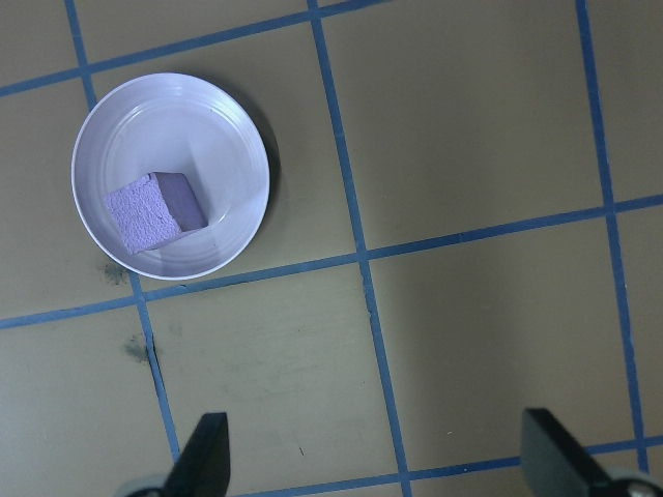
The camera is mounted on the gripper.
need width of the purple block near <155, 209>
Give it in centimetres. 7.6 centimetres
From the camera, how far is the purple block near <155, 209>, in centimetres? 42.1 centimetres
